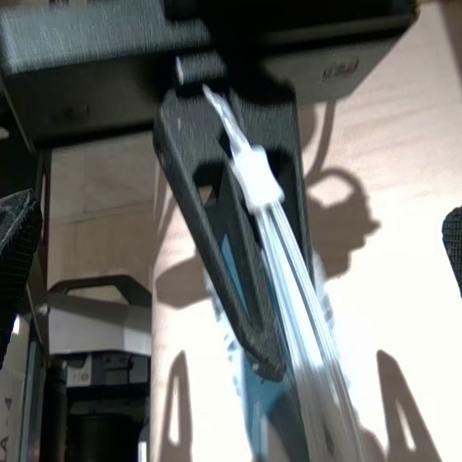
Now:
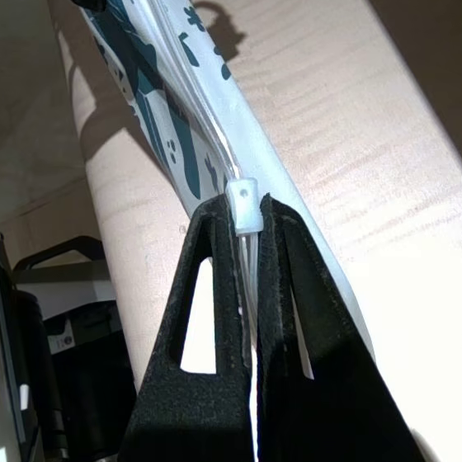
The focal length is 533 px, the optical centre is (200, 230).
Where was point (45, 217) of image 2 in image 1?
[94, 232]
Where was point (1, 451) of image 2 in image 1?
out of view
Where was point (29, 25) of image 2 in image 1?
hidden
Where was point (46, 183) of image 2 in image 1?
[103, 198]
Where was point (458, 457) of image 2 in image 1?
out of view
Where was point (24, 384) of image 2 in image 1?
out of view
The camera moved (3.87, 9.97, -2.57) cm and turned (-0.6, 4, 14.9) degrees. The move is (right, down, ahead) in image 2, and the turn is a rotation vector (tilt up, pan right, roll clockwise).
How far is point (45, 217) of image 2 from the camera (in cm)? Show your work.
In image 1: (94, 232)
Lens distortion: small
Without the rotation = (94, 232) rotated by (0.6, -4, -14.9) degrees = (59, 259)
Parallax in y = 259 - 217 = 42 px
Pixels from centre = 259 - 230 = 29 px
Depth = (focal length × move down - pixels from centre × move ahead) / parallax = (533 × 9.97 - 29 × (-2.57)) / 42 = (5314.01 - (-74.53)) / 42 = 5388.54 / 42 = 128.3 cm
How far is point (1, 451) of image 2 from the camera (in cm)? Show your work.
In image 1: out of view, so can't triangulate
Depth by eye ≈ 38.7 cm
